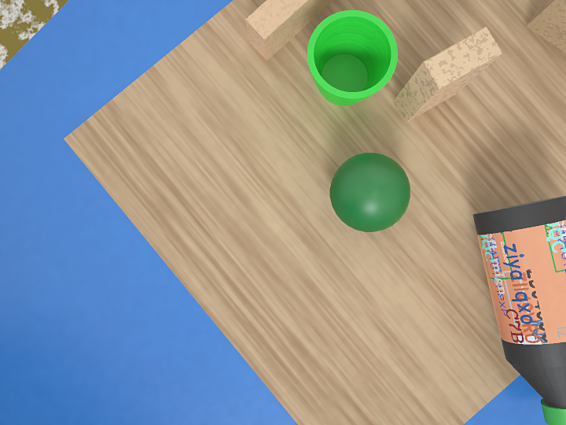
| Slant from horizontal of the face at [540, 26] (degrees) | 90 |
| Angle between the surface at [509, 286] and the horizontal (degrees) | 57 |
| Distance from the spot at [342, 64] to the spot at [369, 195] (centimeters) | 11.7 |
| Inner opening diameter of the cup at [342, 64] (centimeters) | 5.2 |
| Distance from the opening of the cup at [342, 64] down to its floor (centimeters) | 4.6 |
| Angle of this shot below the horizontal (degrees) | 86 |
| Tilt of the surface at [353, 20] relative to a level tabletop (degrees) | 80 |
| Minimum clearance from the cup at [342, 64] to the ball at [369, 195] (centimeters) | 3.6 |
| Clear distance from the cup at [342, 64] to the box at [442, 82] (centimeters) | 1.2 |
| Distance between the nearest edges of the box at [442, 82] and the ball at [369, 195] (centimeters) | 3.8 |
